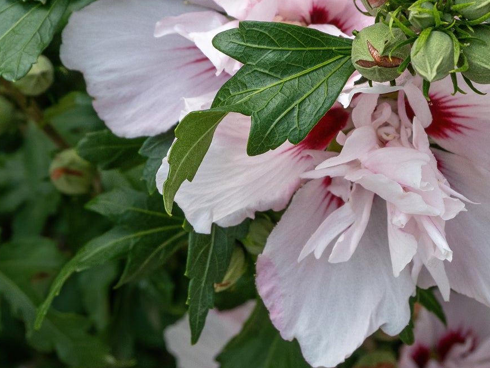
(1) Before I pick it up, is the hibiscus petal seen at (331, 286) wider than 5 centimeters? (yes/no)
Solution: no
(2) Distance, the hibiscus petal seen at (331, 286) to the pale pink hibiscus flower seen at (400, 200)? (Unit: cm)
Solution: 3.5 centimeters
(3) What distance is the hibiscus petal seen at (331, 286) from the camera at? (Unit: cm)
Solution: 32.9 centimeters
